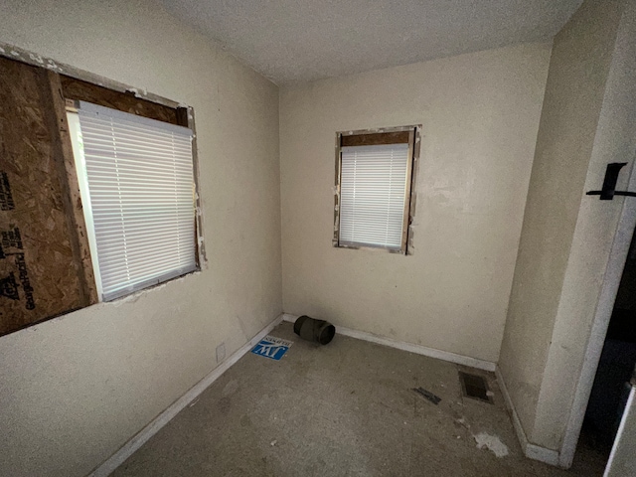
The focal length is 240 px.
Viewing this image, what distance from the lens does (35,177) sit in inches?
41.2

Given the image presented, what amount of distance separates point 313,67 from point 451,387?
2924 millimetres

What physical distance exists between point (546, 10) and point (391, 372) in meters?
2.69

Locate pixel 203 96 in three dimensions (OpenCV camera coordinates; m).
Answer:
(-0.82, -1.01, 1.70)

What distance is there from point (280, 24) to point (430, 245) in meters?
2.02

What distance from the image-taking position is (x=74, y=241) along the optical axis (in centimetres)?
119

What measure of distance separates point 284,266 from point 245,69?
6.46 ft

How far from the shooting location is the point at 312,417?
5.46 ft

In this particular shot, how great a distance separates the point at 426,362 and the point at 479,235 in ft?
4.12

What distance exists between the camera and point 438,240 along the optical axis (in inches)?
83.4

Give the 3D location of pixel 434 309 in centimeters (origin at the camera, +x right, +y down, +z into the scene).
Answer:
(110, 67, 223)

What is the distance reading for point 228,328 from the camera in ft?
6.91

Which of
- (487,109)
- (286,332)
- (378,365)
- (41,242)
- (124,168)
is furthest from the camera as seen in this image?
(286,332)

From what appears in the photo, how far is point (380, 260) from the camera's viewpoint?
235 centimetres

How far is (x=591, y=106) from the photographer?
1.15m

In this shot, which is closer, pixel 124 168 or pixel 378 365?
pixel 124 168

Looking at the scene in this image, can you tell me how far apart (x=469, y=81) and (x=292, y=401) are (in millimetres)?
2804

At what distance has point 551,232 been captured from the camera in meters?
1.42

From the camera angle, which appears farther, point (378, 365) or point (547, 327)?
point (378, 365)

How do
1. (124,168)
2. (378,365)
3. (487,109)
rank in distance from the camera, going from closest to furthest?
1. (124,168)
2. (487,109)
3. (378,365)

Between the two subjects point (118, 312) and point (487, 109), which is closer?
point (118, 312)

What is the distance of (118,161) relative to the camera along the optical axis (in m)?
1.29

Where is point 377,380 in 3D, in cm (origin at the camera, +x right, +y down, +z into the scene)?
(50, 119, 200)
